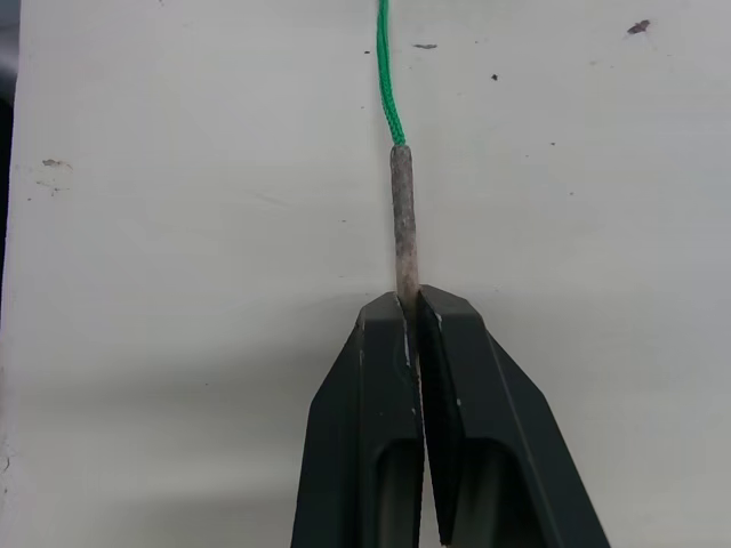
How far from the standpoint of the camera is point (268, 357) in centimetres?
9.9

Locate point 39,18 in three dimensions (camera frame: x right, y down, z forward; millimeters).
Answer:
(-82, -63, 112)

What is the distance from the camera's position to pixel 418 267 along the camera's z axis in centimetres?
10.4

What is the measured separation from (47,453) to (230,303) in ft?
0.158

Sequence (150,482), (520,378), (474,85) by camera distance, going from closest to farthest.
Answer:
1. (520,378)
2. (150,482)
3. (474,85)

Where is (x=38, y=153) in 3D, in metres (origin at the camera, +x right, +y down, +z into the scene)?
(-0.078, -0.028, 0.105)

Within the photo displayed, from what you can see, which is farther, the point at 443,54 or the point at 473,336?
the point at 443,54

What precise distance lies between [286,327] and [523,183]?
67mm

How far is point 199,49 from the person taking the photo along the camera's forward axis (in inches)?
4.42

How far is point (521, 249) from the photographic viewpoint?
0.107m

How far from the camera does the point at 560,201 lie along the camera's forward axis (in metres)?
0.111

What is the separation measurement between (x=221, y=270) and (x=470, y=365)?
0.061 metres

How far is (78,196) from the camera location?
10.4 cm

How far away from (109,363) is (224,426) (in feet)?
0.095

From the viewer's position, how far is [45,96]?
0.108 m

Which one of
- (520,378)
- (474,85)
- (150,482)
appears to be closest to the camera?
(520,378)

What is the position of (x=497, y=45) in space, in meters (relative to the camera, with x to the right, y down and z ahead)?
(0.035, -0.060, 0.118)

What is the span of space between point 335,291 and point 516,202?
0.162 ft

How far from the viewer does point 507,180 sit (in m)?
0.110

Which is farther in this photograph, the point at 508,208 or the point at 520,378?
the point at 508,208

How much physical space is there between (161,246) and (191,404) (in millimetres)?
36

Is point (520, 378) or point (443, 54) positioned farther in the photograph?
point (443, 54)

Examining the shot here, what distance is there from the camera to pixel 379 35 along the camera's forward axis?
115mm
